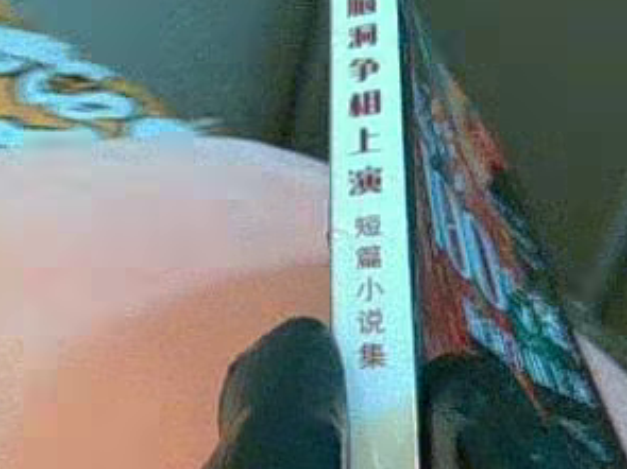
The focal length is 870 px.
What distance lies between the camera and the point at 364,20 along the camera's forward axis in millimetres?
114

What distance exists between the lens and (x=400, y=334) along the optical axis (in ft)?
0.307

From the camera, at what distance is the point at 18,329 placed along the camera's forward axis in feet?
0.824

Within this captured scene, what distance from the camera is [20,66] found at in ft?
2.639

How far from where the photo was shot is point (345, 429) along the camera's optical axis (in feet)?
0.260

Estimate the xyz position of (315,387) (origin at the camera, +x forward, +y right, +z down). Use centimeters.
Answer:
(8.2, 0.0, 1.5)

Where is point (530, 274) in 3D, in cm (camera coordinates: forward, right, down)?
(20.9, 5.2, 1.0)

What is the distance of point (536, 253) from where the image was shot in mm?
220

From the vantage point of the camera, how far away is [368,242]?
3.94 inches

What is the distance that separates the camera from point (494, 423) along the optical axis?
0.250ft

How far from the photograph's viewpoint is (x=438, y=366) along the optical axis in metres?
0.090

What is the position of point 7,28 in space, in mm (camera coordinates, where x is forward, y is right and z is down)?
(898, -312, -208)
